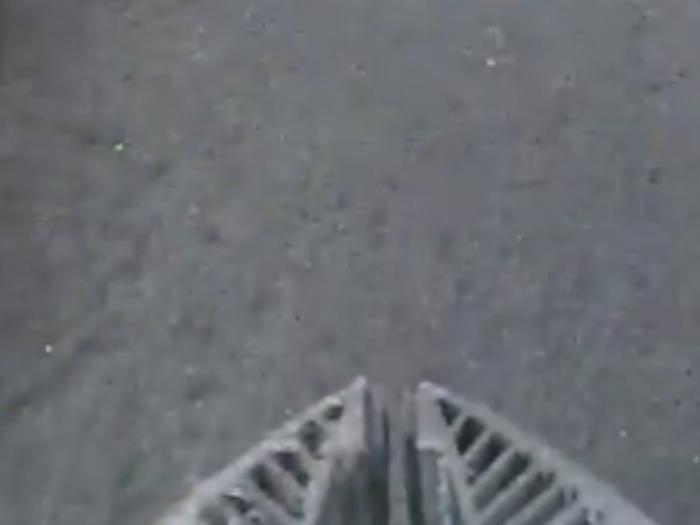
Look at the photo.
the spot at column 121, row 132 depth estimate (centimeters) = 26.1
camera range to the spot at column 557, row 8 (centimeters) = 27.2
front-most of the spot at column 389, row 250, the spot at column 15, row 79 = spot at column 389, row 250
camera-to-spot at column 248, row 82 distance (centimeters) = 26.7
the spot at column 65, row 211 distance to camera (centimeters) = 25.0
